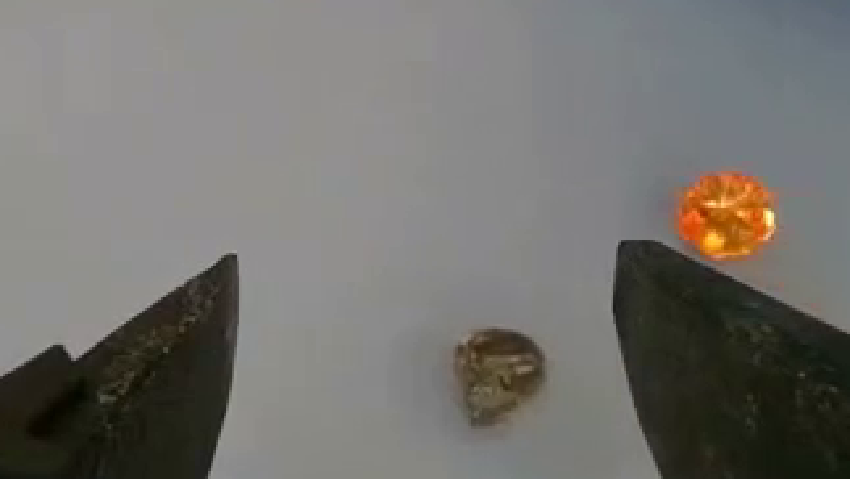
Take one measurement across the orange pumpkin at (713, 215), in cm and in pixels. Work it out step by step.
True size ≈ 2.4 cm
Edges: (675, 215), (775, 215)
Apparent size = 775 − 675 = 100 px
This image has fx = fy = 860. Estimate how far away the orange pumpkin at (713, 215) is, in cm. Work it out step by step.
Depth = focal length × true size ÷ apparent size = 860 × 2.4 ÷ 100 = 20.6 cm
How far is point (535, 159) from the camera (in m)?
0.240
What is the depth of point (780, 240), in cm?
22.8
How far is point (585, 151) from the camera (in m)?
0.242
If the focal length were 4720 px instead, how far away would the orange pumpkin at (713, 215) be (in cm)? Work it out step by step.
Depth = focal length × true size ÷ apparent size = 4720 × 2.4 ÷ 100 = 113.3 cm
